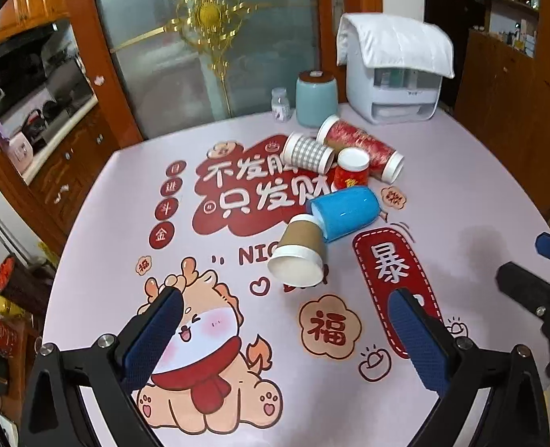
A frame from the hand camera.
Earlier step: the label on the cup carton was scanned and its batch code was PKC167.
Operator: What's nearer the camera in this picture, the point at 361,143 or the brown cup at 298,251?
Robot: Should be the brown cup.
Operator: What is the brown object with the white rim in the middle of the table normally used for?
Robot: It is normally used for holding a drink.
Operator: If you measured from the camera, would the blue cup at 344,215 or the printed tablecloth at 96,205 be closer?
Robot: Going with the blue cup.
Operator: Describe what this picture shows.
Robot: A robot gripper is held over a table with a festive red and orange printed cover, with several cups and containers standing toward the back.
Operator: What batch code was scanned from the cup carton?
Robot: The batch code was PKC167.
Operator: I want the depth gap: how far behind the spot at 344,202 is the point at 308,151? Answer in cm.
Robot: Depth difference is 9.8 cm.
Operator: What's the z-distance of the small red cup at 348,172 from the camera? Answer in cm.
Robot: Roughly 39.1 cm from the viewpoint.
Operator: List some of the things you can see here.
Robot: Cups, a canister, a small bottle, a cloth-covered appliance, a printed tablecloth
